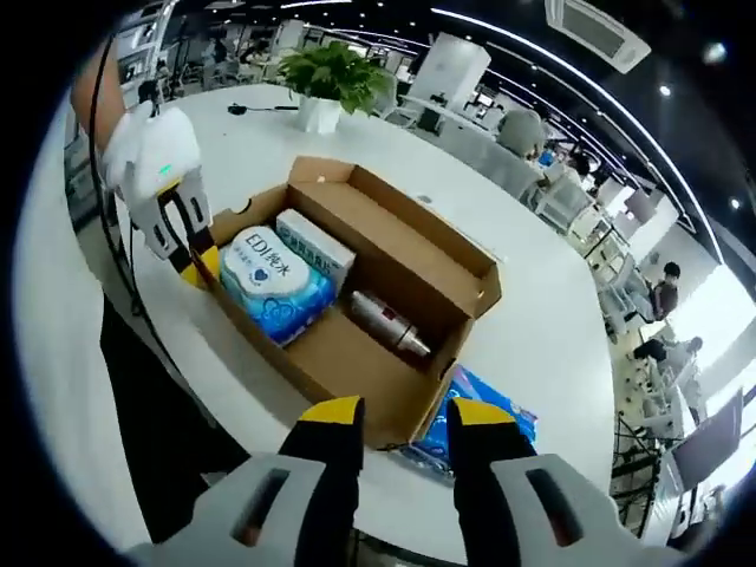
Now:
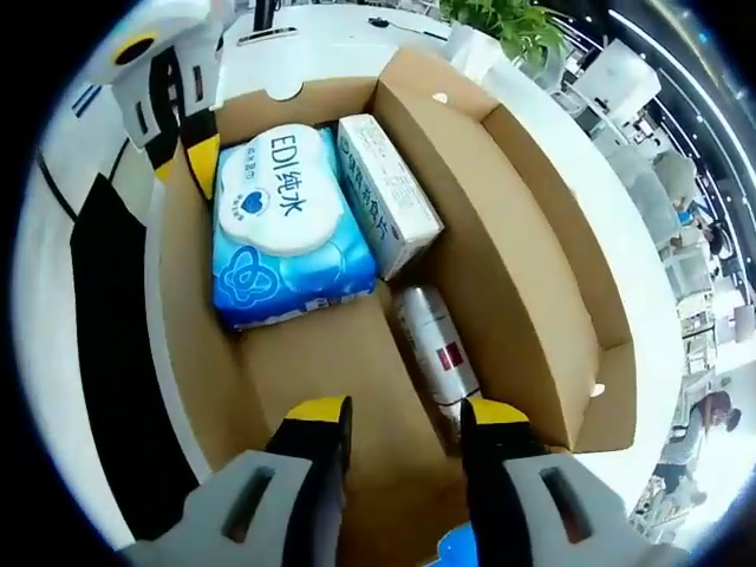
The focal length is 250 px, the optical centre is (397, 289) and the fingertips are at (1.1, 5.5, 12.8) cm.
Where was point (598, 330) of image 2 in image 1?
[470, 270]
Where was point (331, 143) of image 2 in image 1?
[275, 233]
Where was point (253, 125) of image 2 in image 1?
[228, 234]
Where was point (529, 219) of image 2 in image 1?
[397, 230]
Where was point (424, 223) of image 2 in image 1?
[347, 255]
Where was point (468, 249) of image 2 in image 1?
[374, 261]
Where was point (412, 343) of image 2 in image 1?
[366, 319]
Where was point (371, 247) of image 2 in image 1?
[327, 278]
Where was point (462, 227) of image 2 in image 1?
[364, 251]
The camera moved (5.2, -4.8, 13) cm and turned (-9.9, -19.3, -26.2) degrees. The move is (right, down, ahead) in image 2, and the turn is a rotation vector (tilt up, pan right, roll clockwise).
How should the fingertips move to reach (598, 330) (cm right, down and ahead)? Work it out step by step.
Same point in image 1: (470, 270)
Lens distortion: too large to triangulate
Depth by eye ≈ 19.5 cm
Right of the camera ≈ 20.9 cm
Down from the camera ≈ 4.2 cm
Offset = (right, down, depth) − fingertips = (20.9, 4.2, 19.5) − (1.1, 5.5, 12.8) = (19.8, -1.3, 6.7) cm
If I closed now, would that point be between the fingertips? no
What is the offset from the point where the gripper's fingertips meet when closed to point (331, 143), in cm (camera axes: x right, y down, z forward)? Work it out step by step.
Same point in image 1: (275, 233)
Lens distortion: large, but it mostly cancels out here
With the camera's turn undone = (275, 233) rotated by (9.9, 19.3, 26.2) degrees = (405, 163)
Shift in x = 405 − 331 = 74 px
Pixels from centre = 405 − 397 = 8 px
Depth = (focal length × move right − pixels from centre × move ahead) ÷ shift = (250 × 5.2 − 8 × 13) ÷ 74 = (1300 − 104) ÷ 74 = 1196 ÷ 74 = 16.2 cm
Right of the camera ≈ -5.0 cm
Down from the camera ≈ -11.1 cm
Offset = (right, down, depth) − fingertips = (-5.0, -11.1, 16.2) − (1.1, 5.5, 12.8) = (-6.1, -16.6, 3.4) cm
If I closed now, would that point be between the fingertips? no
